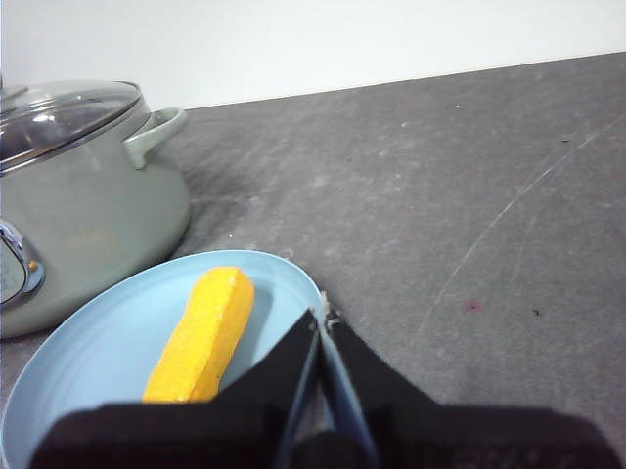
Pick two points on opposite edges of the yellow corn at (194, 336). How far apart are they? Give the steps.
Physical size: about 3.9 cm
Edge pixels: (175, 327), (232, 355)
Size in pixels = sqrt((232 - 175)^2 + (355 - 327)^2) = 64 px
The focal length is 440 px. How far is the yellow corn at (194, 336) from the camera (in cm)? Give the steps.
Depth = focal length * physical size / size in pixels = 440 * 3.9 / 64 = 26.8 cm
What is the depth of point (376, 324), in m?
0.293
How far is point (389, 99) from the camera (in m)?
0.671
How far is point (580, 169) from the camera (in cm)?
40.0
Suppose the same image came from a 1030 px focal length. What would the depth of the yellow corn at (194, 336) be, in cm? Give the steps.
Depth = focal length * physical size / size in pixels = 1030 * 3.9 / 64 = 62.8 cm
